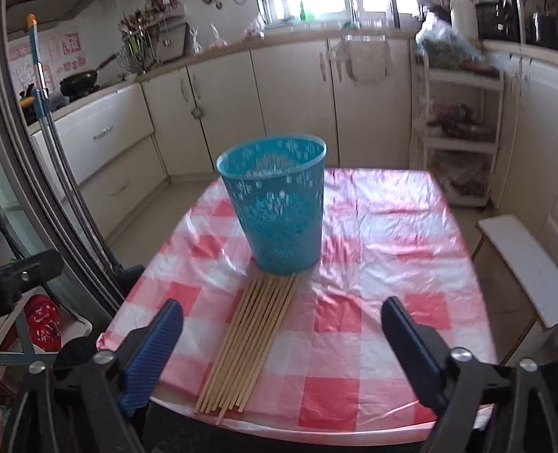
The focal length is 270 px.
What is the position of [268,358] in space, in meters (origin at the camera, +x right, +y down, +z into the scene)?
(-0.011, 0.138, 0.256)

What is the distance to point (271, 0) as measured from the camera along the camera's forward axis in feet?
4.210

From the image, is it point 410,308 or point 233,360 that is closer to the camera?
point 233,360

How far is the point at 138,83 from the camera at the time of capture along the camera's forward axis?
1240 millimetres

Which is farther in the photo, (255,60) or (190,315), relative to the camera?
(255,60)

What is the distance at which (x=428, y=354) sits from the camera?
7.2 cm

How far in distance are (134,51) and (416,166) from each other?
2.007 m

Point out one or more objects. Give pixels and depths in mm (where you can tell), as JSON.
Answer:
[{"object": "white stool", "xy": [530, 269]}, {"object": "desk", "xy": [391, 252], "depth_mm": 352}]

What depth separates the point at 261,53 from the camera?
1.072 meters

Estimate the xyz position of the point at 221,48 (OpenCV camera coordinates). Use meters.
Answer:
(-0.286, -0.877, 1.086)

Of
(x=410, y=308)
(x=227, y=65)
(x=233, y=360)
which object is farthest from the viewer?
(x=227, y=65)

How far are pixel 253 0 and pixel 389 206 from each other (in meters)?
1.688

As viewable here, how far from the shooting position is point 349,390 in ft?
0.705

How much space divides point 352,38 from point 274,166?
835 millimetres

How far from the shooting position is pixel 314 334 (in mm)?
274

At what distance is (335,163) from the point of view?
4.481 feet

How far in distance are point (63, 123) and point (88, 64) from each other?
0.965m

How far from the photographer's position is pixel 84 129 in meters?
0.952
